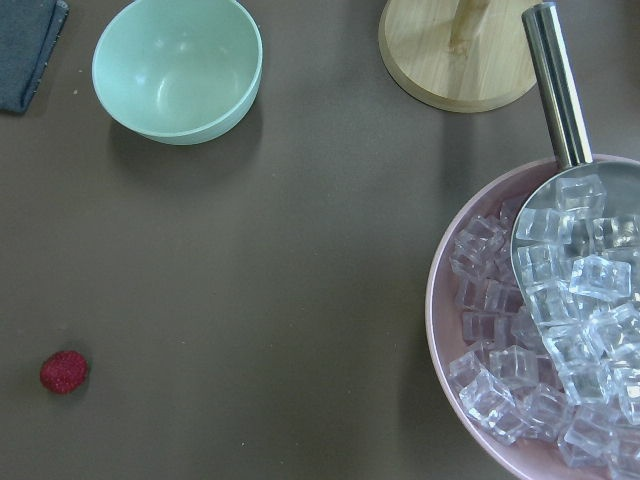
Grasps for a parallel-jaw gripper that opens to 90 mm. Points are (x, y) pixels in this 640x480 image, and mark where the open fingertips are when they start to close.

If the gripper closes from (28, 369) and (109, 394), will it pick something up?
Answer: Yes

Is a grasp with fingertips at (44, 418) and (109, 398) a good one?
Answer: No

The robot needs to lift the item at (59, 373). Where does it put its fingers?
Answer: [[71, 406], [74, 337]]

